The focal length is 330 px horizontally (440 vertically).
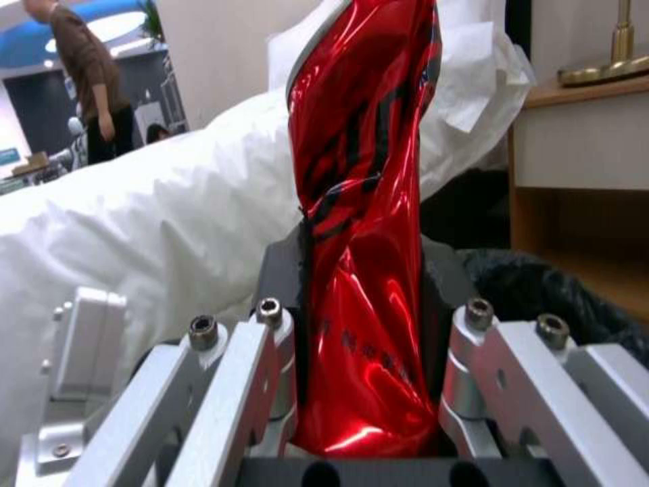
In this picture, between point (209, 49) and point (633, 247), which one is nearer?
point (633, 247)

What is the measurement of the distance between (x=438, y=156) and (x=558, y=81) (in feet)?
1.269

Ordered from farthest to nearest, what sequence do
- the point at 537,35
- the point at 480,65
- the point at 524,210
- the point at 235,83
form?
the point at 235,83, the point at 537,35, the point at 524,210, the point at 480,65

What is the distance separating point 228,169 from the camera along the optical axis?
47.4 cm

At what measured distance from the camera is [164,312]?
1.361 feet

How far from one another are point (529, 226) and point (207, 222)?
897 millimetres

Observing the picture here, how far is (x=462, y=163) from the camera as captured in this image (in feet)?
2.450

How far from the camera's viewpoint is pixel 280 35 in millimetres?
2013

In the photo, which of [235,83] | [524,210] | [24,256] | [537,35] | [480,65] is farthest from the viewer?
[235,83]

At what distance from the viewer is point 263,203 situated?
490 mm

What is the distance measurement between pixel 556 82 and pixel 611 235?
41.6 cm

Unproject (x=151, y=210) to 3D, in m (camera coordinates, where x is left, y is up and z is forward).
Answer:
(0.218, 0.033, 0.411)

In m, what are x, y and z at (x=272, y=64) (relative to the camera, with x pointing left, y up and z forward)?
(0.318, 0.823, 1.992)

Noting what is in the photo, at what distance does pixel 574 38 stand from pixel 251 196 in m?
1.123

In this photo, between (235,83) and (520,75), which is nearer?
(520,75)

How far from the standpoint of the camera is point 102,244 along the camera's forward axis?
15.24 inches

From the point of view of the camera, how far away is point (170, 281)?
1.367ft

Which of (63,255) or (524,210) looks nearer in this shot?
(63,255)

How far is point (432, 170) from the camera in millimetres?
701

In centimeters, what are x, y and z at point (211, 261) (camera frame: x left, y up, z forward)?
(15.3, -1.7, 44.6)

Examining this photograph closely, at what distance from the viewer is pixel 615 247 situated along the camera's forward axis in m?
0.940

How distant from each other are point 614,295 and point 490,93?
490 mm

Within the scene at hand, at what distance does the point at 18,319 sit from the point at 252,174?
0.964 feet
